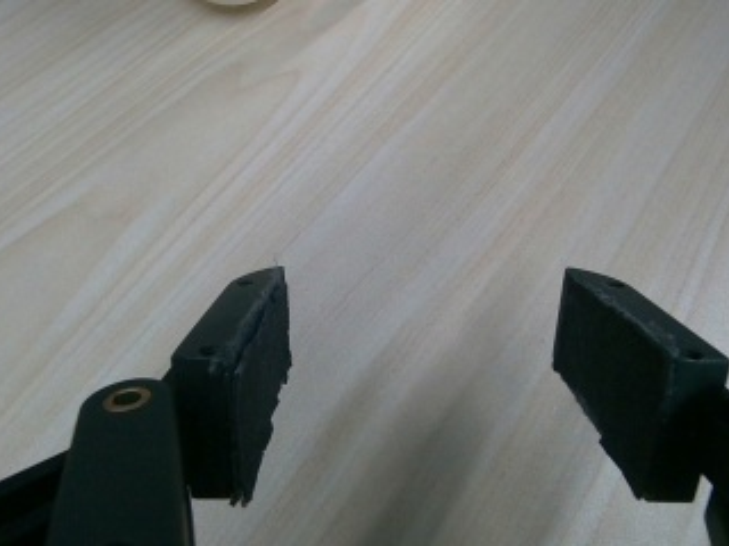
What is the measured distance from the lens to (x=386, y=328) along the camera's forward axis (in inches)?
5.58

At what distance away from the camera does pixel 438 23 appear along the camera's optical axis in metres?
0.20

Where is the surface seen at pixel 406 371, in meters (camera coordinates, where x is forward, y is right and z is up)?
(0.136, 0.012, -0.027)

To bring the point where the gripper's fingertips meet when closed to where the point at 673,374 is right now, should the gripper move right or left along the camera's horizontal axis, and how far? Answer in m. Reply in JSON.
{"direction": "right", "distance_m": 0.030}

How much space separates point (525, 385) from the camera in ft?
0.43

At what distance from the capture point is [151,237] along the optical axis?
15.9cm

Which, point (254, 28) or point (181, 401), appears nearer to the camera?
point (181, 401)

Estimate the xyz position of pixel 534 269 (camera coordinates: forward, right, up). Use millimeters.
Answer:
(147, 51, 1)

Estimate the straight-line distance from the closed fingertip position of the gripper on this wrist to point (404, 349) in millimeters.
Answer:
29

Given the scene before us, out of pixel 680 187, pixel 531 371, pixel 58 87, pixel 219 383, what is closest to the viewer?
pixel 219 383

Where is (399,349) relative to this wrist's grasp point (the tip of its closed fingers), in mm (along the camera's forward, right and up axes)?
(26, -3, -14)

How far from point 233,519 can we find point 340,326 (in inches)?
2.21

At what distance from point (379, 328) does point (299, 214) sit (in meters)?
0.05

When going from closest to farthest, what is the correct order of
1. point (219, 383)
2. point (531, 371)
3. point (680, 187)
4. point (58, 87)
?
point (219, 383), point (531, 371), point (680, 187), point (58, 87)

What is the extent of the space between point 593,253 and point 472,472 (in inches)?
2.94

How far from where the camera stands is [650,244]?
148 mm

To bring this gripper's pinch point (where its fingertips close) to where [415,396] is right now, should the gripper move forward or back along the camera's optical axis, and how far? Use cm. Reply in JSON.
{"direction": "forward", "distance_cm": 2.0}

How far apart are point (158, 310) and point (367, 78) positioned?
0.11 metres

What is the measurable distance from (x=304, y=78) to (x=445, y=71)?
53mm

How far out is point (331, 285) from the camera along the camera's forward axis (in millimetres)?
149

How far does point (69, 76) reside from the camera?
0.19 m

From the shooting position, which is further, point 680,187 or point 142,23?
point 142,23

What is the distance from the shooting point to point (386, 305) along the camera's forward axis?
0.475 ft

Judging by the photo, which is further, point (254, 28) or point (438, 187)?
point (254, 28)

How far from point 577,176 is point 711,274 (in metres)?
0.05

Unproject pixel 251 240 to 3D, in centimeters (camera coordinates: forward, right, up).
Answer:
(15.7, -3.5, 1.0)

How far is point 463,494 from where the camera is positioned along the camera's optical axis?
0.399 ft
